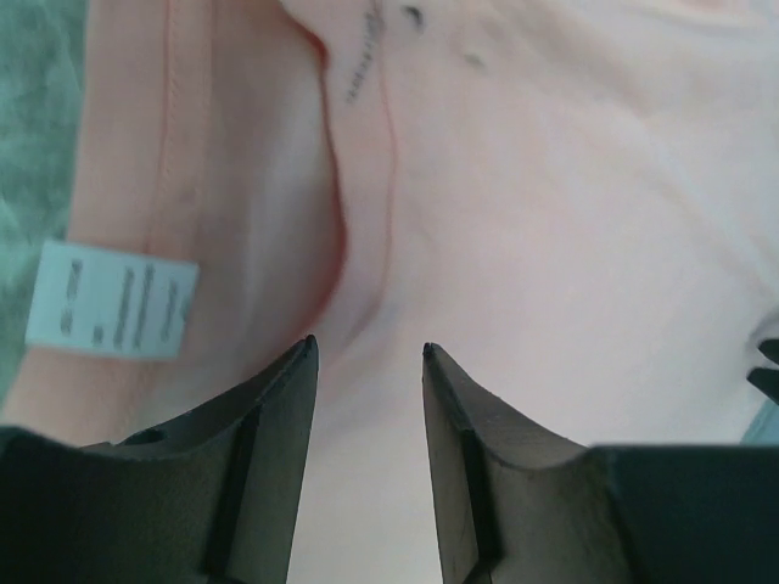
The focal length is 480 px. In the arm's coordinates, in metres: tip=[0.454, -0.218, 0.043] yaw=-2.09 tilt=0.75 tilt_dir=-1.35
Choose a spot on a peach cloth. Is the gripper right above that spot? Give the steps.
Peach cloth: pixel (528, 185)
Where the gripper would land: (334, 324)
Gap right in the picture ≈ 0.085 m
Gap up in the picture ≈ 0.042 m
Picture right, in the arm's axes = (cos(yaw), sin(yaw)) = (cos(-2.09), sin(-2.09)) = (-0.496, -0.868)
Picture up, in the arm's axes = (-sin(yaw), cos(yaw)) = (0.868, -0.496)
Move = gap right × picture right + gap up × picture up = 0.085 × (-0.496, -0.868) + 0.042 × (0.868, -0.496) = (-0.006, -0.095) m
Target = tip + move = (0.454, -0.218) + (-0.006, -0.095) = (0.448, -0.313) m
Distance to move = √((-0.006)² + (-0.095)²) = 0.095 m
Lined up (within 0.02 m)? 0.095 ≥ 0.02, so no
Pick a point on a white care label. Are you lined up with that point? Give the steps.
White care label: pixel (104, 303)
Where the gripper would land: (334, 324)
Gap right in the picture ≈ -0.067 m
Gap up in the picture ≈ 0.024 m
Picture right, in the arm's axes = (cos(yaw), sin(yaw)) = (cos(-2.09), sin(-2.09)) = (-0.496, -0.868)
Picture up, in the arm's axes = (-sin(yaw), cos(yaw)) = (0.868, -0.496)
Move = gap right × picture right + gap up × picture up = -0.067 × (-0.496, -0.868) + 0.024 × (0.868, -0.496) = (0.054, 0.046) m
Target = tip + move = (0.454, -0.218) + (0.054, 0.046) = (0.508, -0.172) m
Distance to move = √(0.054² + 0.046²) = 0.071 m
Lined up (within 0.02 m)? 0.071 ≥ 0.02, so no
